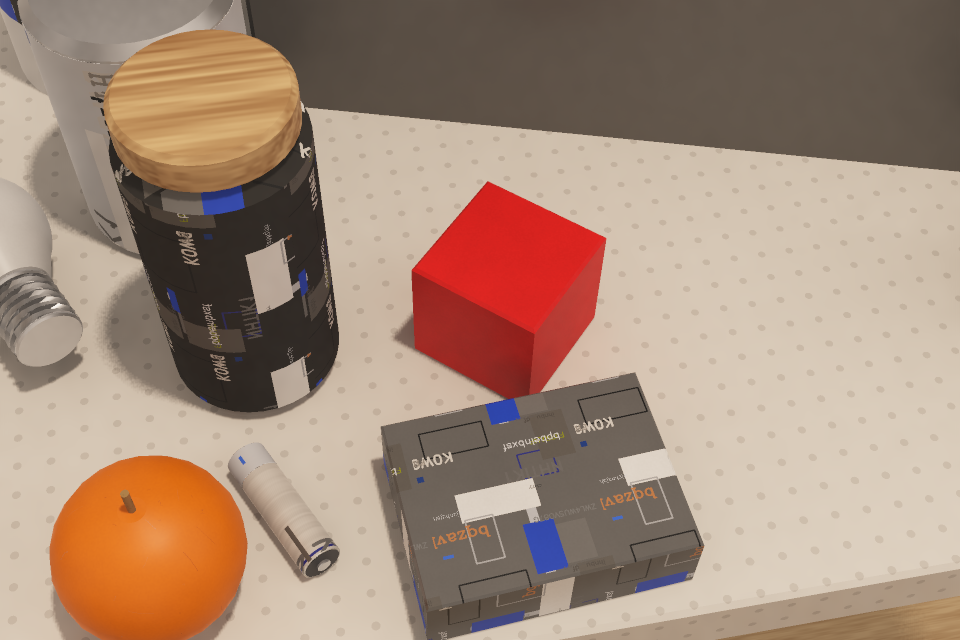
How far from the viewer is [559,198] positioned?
0.517m

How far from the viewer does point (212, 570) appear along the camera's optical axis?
37.3 centimetres

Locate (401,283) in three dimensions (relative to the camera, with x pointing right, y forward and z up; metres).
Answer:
(-0.031, 0.490, 0.014)

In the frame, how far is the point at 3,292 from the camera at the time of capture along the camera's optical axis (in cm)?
43.9

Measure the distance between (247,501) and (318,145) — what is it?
170 mm

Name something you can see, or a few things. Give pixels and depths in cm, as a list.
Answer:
- cube (506,292): 42.5 cm
- jar (226,214): 36.1 cm

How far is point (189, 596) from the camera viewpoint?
369 millimetres

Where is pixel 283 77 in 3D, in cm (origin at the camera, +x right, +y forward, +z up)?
(-5.7, 36.5, 7.1)

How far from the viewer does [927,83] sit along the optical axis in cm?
49.3

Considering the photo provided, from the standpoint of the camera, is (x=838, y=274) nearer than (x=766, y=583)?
No

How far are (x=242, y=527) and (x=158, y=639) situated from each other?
0.041m

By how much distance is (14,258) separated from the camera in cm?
44.4

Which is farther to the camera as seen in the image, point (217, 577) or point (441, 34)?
point (441, 34)

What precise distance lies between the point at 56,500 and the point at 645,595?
8.04 inches

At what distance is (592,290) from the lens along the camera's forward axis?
459mm

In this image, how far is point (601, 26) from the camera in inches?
19.30

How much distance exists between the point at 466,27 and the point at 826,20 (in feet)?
0.457

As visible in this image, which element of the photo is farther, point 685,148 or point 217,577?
point 685,148
